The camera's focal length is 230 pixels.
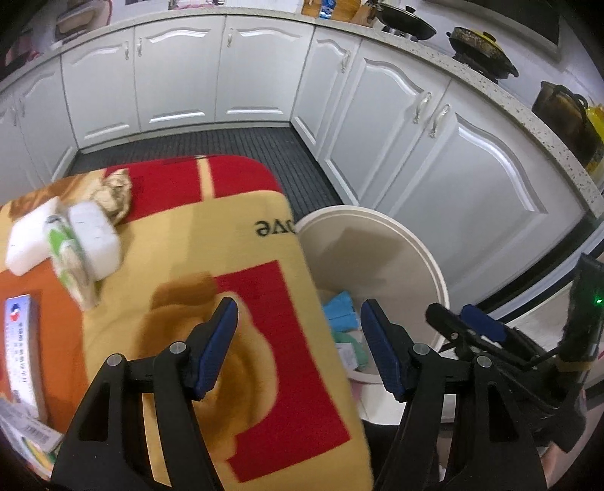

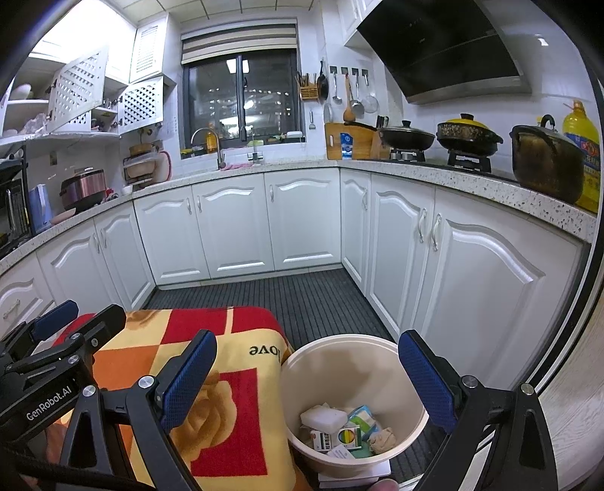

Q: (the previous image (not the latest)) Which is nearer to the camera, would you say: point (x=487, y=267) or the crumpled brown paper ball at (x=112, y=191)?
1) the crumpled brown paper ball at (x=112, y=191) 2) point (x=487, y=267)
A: 1) the crumpled brown paper ball at (x=112, y=191)
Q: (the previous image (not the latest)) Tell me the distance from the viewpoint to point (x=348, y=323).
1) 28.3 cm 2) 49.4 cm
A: 2) 49.4 cm
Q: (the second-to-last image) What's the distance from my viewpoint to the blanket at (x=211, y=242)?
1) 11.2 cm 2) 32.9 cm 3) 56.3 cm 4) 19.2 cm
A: 4) 19.2 cm
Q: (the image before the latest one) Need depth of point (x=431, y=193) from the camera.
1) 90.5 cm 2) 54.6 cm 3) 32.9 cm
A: 2) 54.6 cm
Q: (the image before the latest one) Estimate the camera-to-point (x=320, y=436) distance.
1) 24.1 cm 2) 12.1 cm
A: 2) 12.1 cm
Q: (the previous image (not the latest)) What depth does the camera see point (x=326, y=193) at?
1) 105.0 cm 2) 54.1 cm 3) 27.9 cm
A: 1) 105.0 cm
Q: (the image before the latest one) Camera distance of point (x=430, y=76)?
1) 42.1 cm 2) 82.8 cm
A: 1) 42.1 cm
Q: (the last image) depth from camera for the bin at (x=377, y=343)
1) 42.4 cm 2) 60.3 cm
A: 1) 42.4 cm
